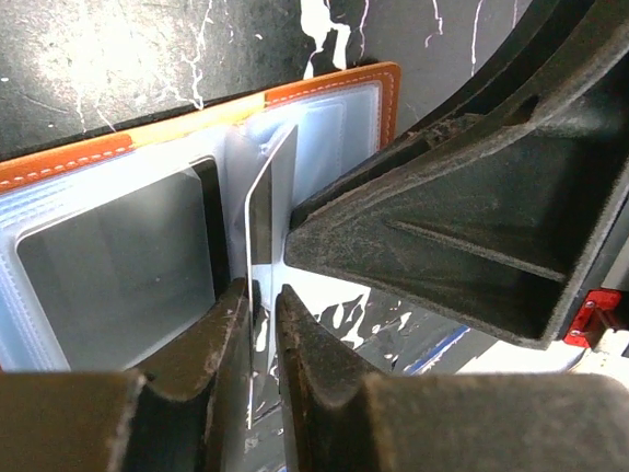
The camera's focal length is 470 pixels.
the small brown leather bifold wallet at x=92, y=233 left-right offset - 45 mm left
